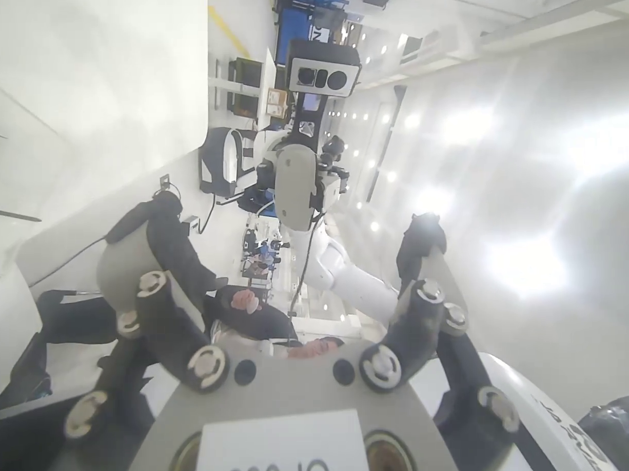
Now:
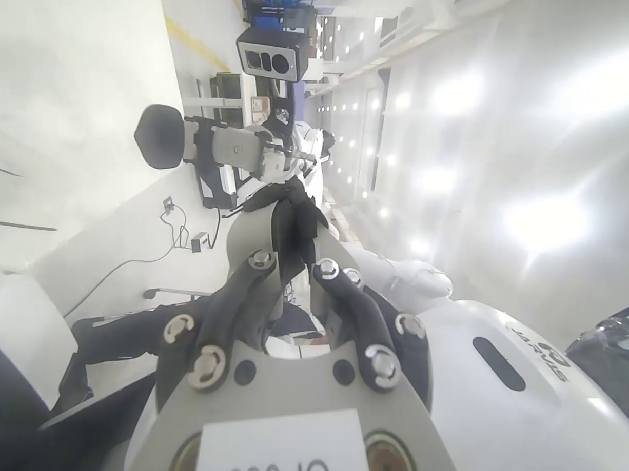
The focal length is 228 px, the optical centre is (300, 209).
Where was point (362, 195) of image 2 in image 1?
[356, 205]
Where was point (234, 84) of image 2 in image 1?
[253, 72]
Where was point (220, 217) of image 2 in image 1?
[215, 203]
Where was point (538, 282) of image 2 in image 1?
[511, 320]
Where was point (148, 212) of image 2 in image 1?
[141, 187]
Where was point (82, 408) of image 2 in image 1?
[33, 408]
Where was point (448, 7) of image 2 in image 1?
[474, 38]
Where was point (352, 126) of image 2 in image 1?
[359, 136]
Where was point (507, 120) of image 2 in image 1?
[509, 159]
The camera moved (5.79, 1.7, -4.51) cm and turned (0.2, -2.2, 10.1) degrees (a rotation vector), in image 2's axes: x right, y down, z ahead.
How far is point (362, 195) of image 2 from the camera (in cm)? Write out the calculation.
In image 1: (356, 205)
Lens distortion: small
Without the rotation = (356, 205) rotated by (-0.2, 2.2, -10.1) degrees = (364, 195)
Shift in x = 364 - 362 = 2 px, too small to triangulate
Depth ≈ 669.1 cm
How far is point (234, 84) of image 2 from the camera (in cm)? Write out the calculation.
In image 1: (253, 72)
Lens distortion: small
Without the rotation = (253, 72) rotated by (-0.2, 2.2, -10.1) degrees = (239, 84)
Shift in x = 239 - 234 = 5 px, too small to triangulate
Depth ≈ 260.8 cm
